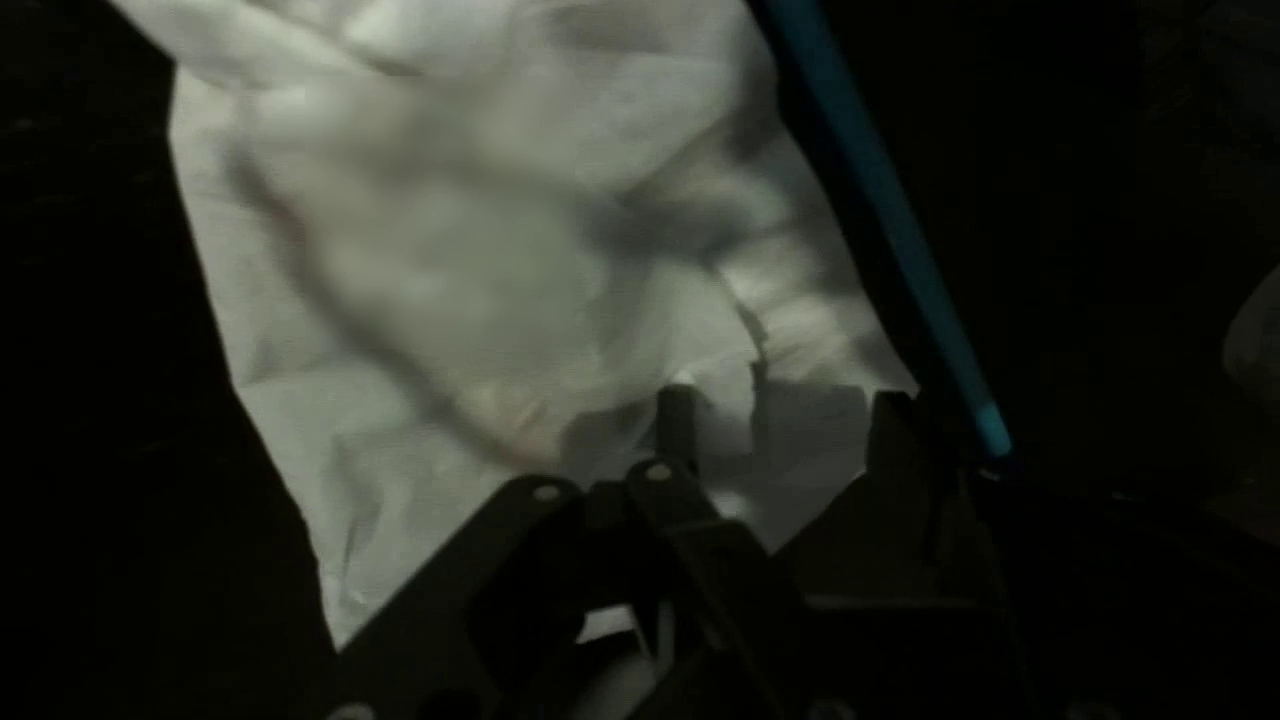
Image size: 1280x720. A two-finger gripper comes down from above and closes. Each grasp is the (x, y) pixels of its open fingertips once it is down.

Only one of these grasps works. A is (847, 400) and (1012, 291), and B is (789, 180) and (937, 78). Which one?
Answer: A

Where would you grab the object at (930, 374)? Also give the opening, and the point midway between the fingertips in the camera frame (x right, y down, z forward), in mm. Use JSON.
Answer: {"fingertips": [[826, 339], [977, 245]], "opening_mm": 37, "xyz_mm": [56, -16, 161]}

